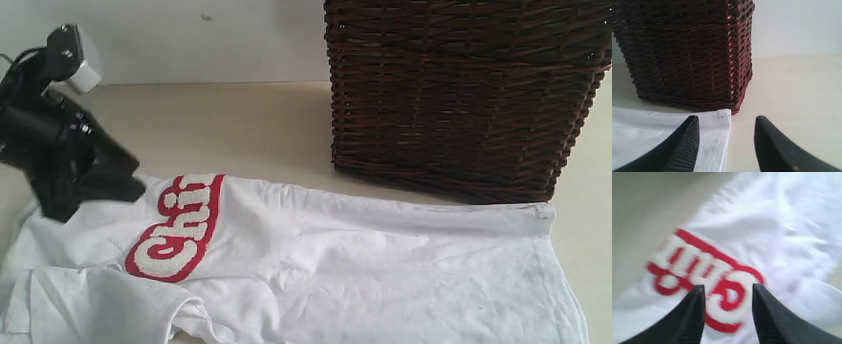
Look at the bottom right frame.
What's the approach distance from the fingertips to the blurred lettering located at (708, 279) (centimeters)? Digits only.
11.6
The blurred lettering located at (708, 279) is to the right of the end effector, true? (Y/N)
N.
